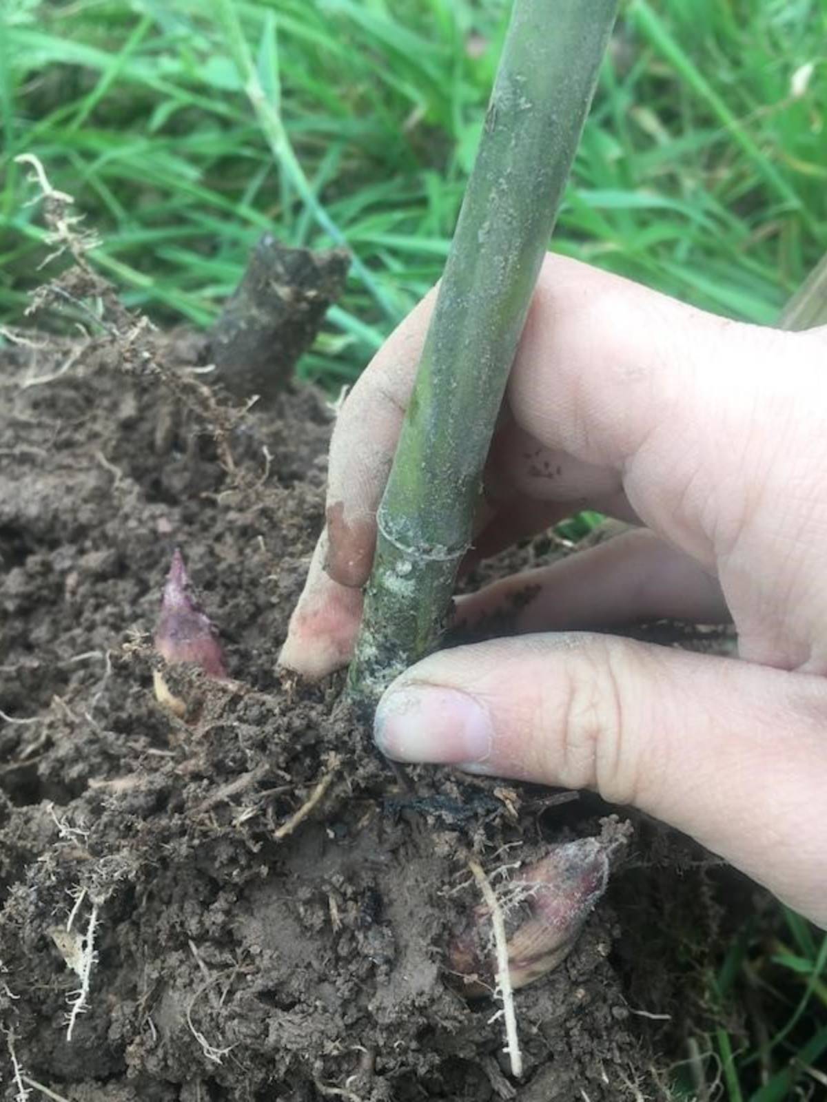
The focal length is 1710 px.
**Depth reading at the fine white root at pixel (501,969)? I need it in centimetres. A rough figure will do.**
20 cm

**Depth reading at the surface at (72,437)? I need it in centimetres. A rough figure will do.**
28 cm

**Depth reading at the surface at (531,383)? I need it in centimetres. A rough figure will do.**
21 cm

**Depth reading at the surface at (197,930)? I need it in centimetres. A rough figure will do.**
22 cm

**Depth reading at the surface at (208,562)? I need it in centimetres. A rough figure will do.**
26 cm

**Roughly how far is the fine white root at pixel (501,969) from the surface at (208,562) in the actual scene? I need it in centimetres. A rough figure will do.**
8 cm

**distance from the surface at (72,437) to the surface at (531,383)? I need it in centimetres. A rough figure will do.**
10 cm

